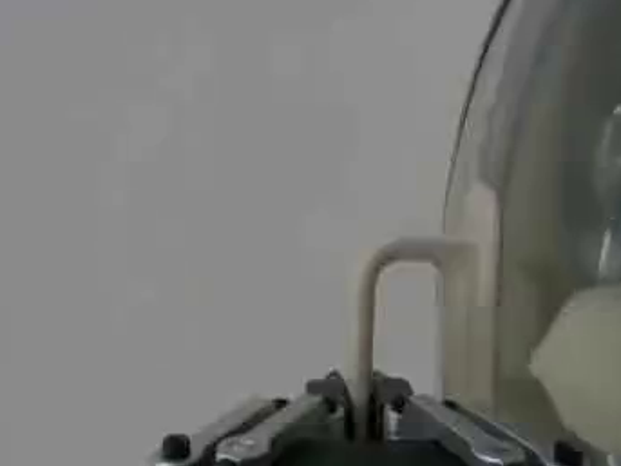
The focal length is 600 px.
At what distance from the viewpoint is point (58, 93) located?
436 mm

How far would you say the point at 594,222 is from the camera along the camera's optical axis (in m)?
0.28

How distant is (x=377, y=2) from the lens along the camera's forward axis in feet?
1.45

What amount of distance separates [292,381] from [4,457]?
227 mm

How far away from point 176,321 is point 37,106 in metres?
0.19

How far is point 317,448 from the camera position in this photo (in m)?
0.14

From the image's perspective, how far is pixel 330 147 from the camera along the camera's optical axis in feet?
1.48

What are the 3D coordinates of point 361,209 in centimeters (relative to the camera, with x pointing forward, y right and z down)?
(45.6, 3.9, -1.8)

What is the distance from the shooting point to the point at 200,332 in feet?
1.51

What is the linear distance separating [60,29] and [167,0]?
0.260 ft

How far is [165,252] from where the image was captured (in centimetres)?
45.3

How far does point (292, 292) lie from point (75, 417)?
192 mm

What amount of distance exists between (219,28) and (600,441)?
1.173 feet

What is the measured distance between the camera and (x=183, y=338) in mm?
459

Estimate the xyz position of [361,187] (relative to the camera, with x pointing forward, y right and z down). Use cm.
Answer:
(45.5, 3.9, -3.4)

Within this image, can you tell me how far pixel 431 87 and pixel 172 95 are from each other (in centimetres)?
19.2

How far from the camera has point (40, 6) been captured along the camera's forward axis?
1.416 ft

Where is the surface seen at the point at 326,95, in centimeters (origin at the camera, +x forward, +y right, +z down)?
(44.7, 1.2, -10.3)
